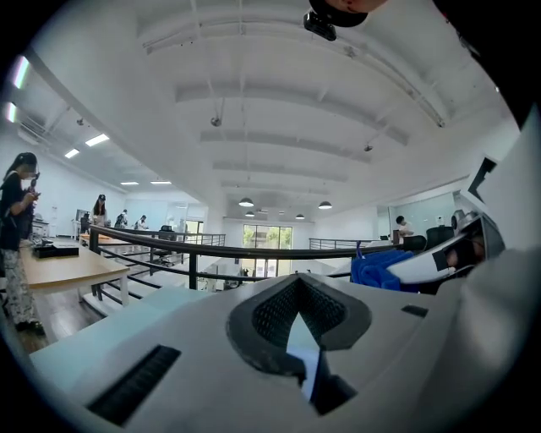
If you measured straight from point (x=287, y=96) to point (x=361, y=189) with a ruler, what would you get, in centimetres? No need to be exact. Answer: 443 cm
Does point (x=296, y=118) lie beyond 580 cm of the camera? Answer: nope
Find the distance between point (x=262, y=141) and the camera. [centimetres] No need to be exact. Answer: 349 cm
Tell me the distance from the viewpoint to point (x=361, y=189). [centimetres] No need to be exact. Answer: 450 cm
